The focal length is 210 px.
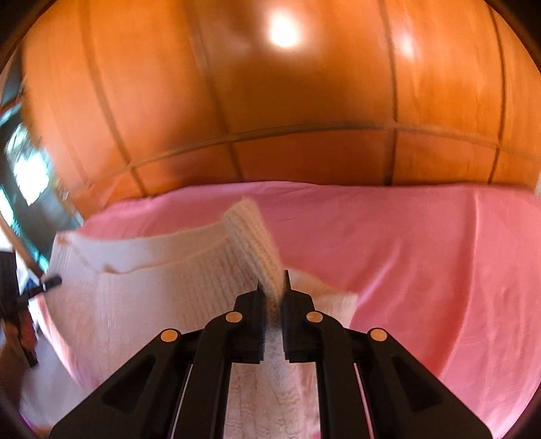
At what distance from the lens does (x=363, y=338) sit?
6.8 centimetres

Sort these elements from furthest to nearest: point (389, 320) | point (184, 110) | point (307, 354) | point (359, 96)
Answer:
point (184, 110) → point (359, 96) → point (389, 320) → point (307, 354)

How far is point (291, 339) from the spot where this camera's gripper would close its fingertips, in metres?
0.060

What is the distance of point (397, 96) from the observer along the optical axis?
0.290 meters

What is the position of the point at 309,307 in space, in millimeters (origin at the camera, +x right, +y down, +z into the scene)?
(19, 39, 90)

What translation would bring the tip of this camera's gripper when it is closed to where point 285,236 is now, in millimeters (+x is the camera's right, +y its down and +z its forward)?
(29, -14, 243)

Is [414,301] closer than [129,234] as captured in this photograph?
Yes

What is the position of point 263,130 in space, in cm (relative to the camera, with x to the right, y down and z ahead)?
(-1.0, -20.1, 41.4)

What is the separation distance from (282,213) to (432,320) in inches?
13.17

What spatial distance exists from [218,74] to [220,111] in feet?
0.280

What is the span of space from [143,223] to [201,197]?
0.194 meters

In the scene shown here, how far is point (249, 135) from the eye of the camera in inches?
16.79

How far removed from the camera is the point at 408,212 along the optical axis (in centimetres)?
33.8

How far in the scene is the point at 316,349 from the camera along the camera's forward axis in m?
0.066

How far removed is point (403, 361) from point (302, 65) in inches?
16.61

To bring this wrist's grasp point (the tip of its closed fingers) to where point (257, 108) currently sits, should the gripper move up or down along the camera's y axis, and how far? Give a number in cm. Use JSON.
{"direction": "up", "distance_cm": 27.4}

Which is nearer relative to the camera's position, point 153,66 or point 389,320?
point 389,320

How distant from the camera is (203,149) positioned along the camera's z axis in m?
0.473

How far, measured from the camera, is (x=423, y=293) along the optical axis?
8.92 inches

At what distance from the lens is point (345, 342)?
62mm

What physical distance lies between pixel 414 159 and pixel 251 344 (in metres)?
0.493

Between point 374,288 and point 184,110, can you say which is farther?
point 184,110

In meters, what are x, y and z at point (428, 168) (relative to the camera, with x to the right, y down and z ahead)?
(0.380, -0.133, 0.371)

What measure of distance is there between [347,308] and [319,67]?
0.392 m

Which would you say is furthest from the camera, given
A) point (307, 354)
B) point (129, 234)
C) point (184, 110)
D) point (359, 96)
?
point (129, 234)

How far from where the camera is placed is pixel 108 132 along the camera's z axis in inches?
18.28

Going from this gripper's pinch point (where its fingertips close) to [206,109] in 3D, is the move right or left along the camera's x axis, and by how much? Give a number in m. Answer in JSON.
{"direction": "left", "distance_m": 0.138}
